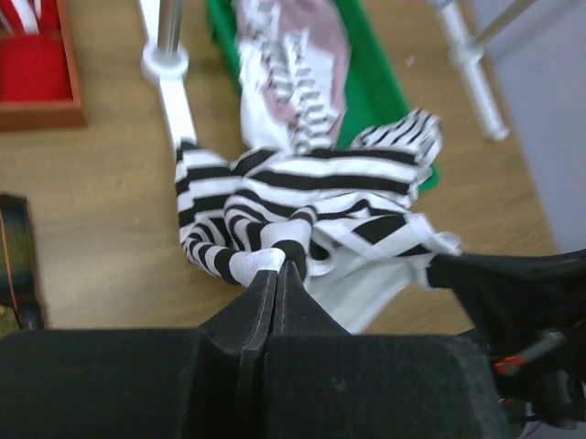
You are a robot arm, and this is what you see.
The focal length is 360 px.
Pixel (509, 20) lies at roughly 61.4 centimetres from the camera.
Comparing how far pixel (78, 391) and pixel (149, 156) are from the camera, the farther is pixel (149, 156).
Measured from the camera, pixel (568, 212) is 70.6 centimetres away.
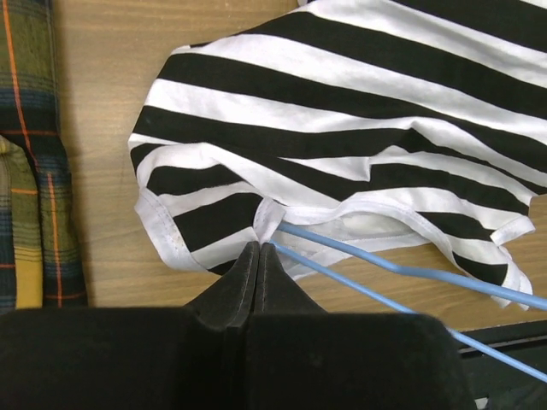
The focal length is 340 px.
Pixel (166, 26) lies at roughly 23.4 centimetres from the camera.
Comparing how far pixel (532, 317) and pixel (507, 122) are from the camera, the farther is pixel (532, 317).
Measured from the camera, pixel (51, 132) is 21.0 centimetres away.
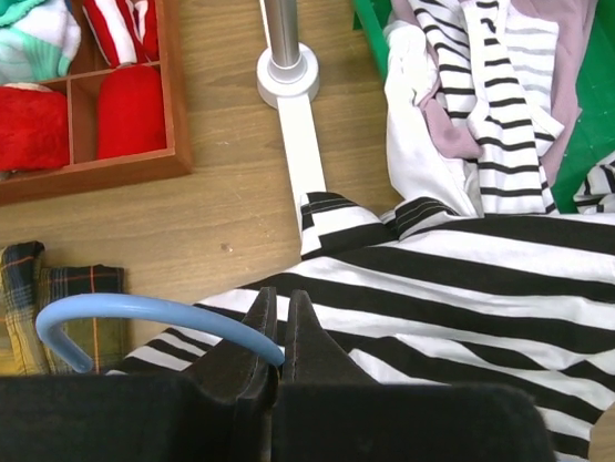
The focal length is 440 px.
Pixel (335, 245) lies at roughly 35.4 centimetres from the camera.
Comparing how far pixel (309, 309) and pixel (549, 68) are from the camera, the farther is pixel (549, 68).
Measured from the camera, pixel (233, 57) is 43.7 centimetres away.
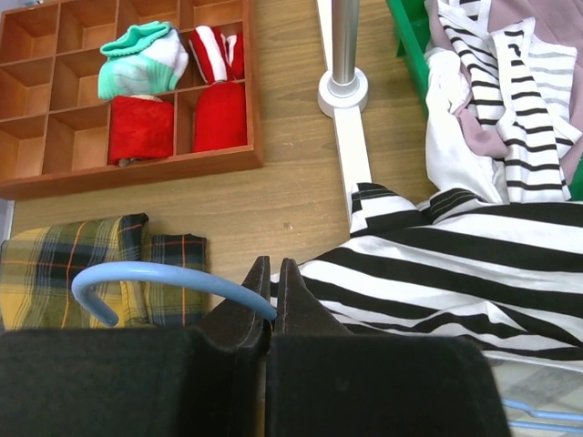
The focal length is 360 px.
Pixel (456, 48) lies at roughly 35.7 centimetres from the camera.
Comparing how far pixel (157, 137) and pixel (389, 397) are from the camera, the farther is pixel (157, 137).
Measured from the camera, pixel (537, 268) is 27.0 centimetres away.
